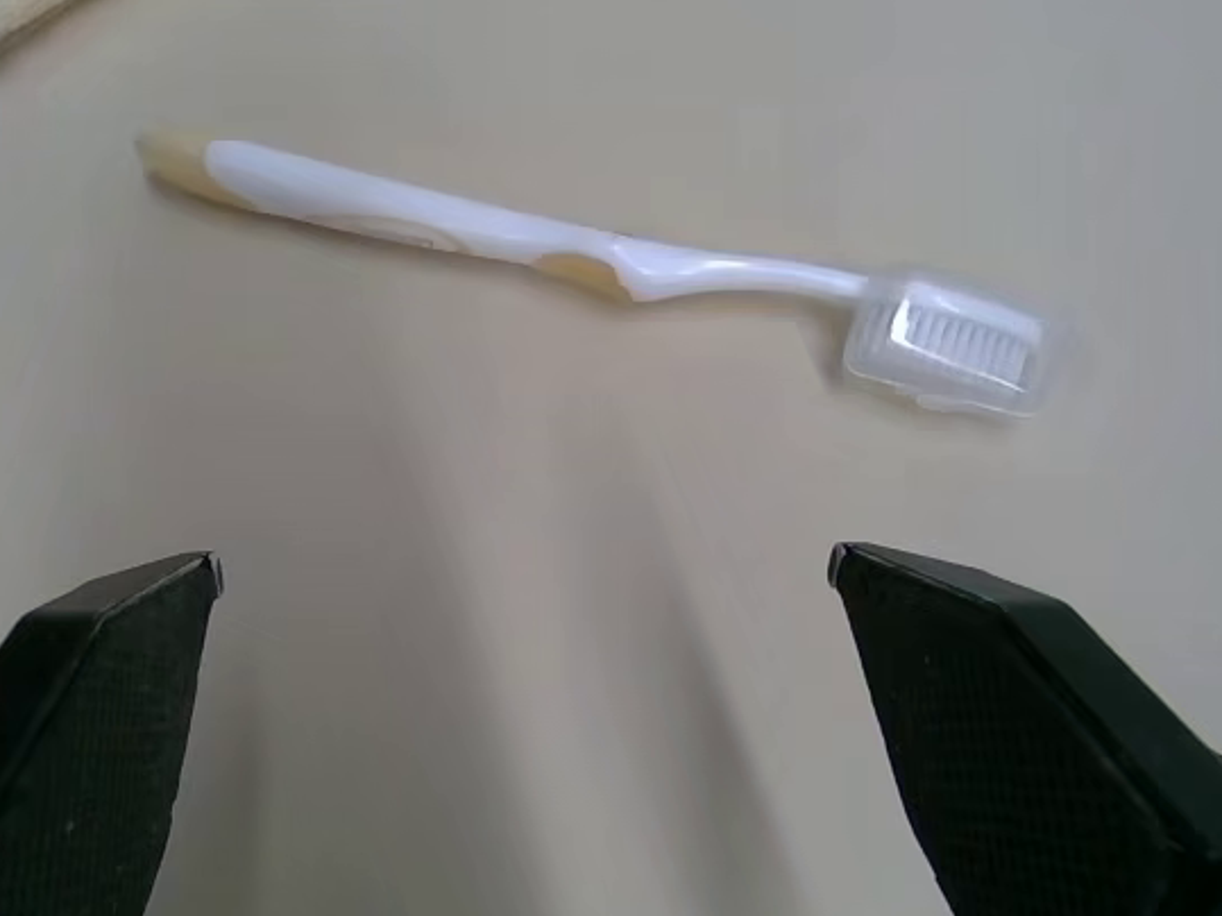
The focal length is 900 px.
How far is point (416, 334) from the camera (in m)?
0.174
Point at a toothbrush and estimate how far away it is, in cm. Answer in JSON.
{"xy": [554, 241], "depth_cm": 16.7}
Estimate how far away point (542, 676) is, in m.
0.151
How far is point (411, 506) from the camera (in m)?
0.163
